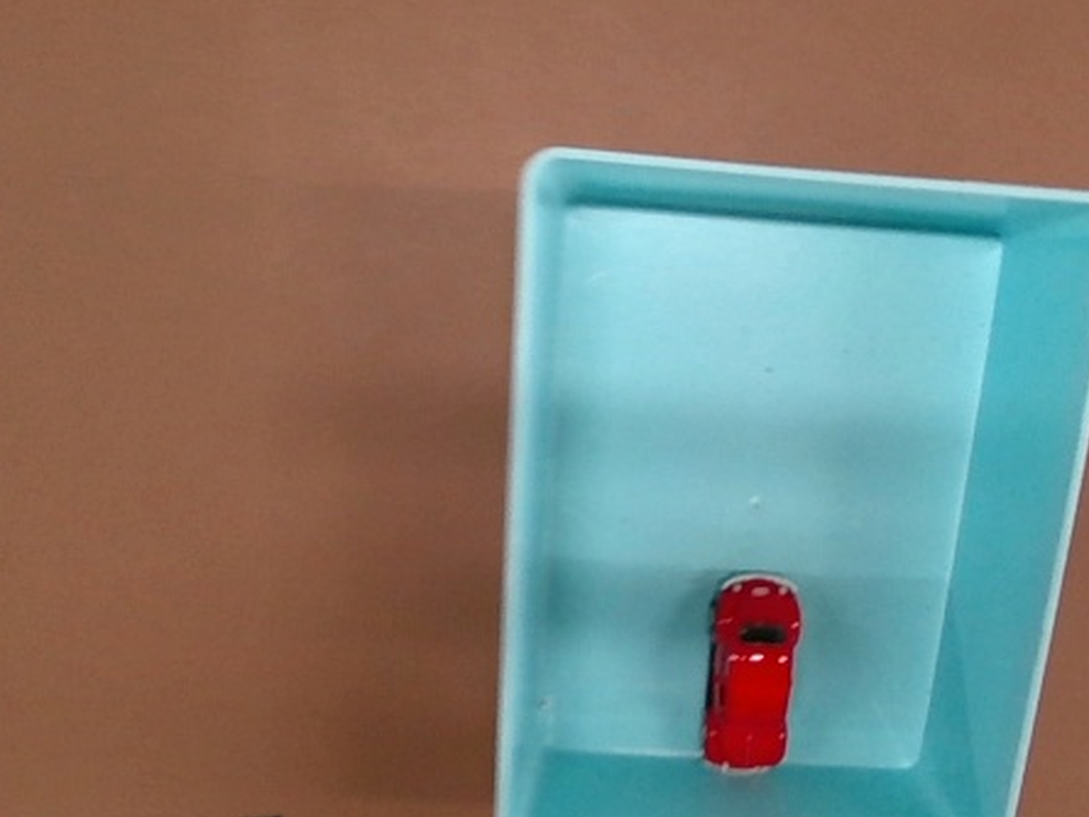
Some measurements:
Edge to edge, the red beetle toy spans forty millimetres.
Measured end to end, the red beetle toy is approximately one hundred millimetres.
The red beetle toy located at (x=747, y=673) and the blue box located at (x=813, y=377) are one hundred fifty-three millimetres apart.
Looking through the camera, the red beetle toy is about four hundred sixty-five millimetres away.
